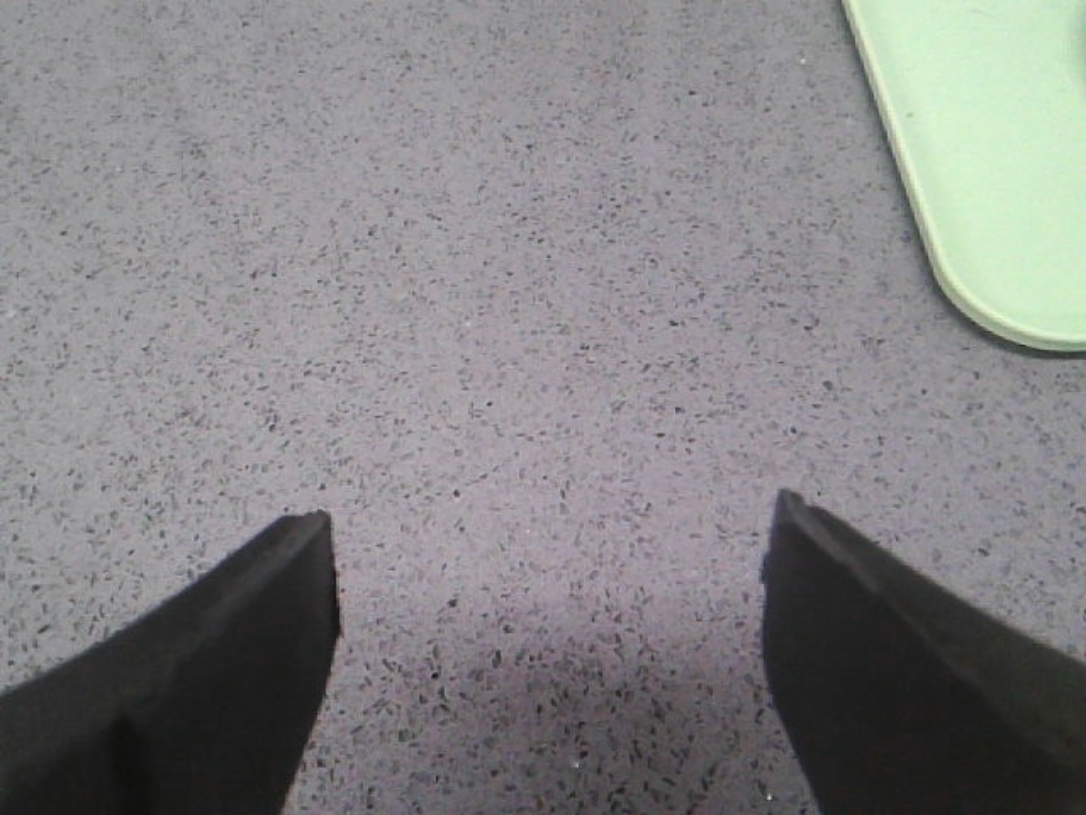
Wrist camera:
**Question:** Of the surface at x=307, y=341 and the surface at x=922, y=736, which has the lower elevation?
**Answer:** The surface at x=307, y=341

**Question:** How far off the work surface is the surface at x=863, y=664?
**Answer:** Approximately 13.7 cm

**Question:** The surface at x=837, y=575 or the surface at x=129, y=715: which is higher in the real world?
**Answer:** The surface at x=129, y=715

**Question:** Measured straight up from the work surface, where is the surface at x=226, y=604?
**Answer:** Approximately 14.6 cm

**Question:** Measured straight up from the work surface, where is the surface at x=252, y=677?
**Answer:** Approximately 14.0 cm

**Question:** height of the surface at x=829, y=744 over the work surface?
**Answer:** Approximately 12.5 cm

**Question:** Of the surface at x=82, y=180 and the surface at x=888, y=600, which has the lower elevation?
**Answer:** The surface at x=82, y=180

